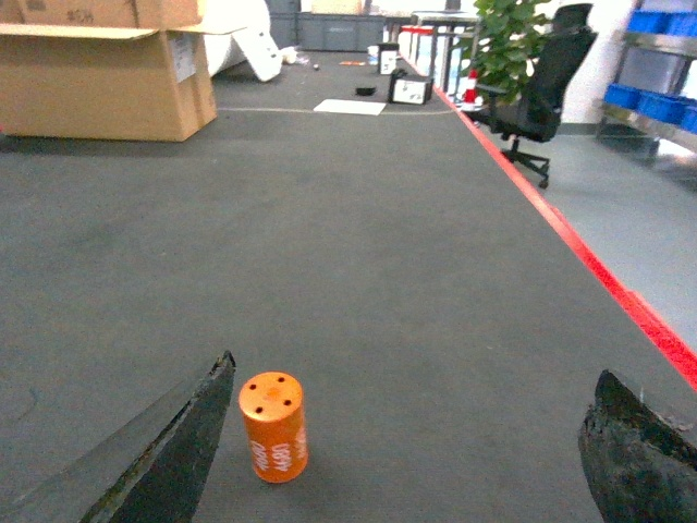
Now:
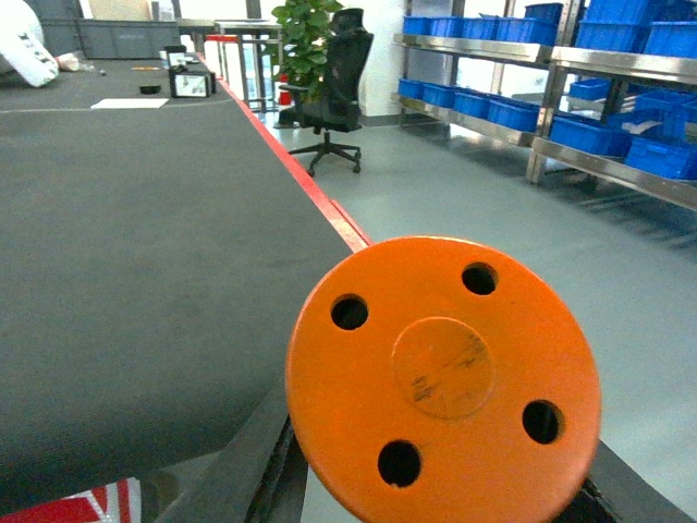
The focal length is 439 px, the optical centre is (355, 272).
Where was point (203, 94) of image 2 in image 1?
[419, 101]
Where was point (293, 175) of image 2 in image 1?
[563, 239]
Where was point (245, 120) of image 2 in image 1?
[475, 142]
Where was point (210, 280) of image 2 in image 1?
[515, 416]
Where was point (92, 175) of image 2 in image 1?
[332, 203]
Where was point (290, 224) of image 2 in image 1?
[589, 327]
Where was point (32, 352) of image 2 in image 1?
[326, 500]
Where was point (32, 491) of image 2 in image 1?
out of view
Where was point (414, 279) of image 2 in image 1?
out of view
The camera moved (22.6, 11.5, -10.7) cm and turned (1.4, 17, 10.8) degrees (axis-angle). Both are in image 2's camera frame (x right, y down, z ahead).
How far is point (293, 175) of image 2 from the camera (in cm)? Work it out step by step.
Match in image 1: (563, 239)
Lens distortion: small
Corrected for the turn = (563, 239) rotated by (-1.4, -17, -10.8) degrees = (412, 229)
Parallax in x = 412 - 293 = 119 px
Pixels from centre = 412 - 355 = 57 px
Depth = (focal length · move right - pixels from centre · move ahead) / parallax = (439 · 22.6 - 57 · (-10.7)) / 119 = (9921.4 - (-609.9)) / 119 = 10531.3 / 119 = 88.5 cm
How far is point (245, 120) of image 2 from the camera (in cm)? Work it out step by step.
Match in image 1: (475, 142)
Lens distortion: small
Corrected for the turn = (475, 142) rotated by (-1.4, -17, -10.8) degrees = (318, 150)
Parallax in x = 318 - 245 = 73 px
Pixels from centre = 318 - 355 = -37 px
Depth = (focal length · move right - pixels from centre · move ahead) / parallax = (439 · 22.6 - (-37) · (-10.7)) / 73 = (9921.4 - 395.9) / 73 = 9525.5 / 73 = 130.5 cm
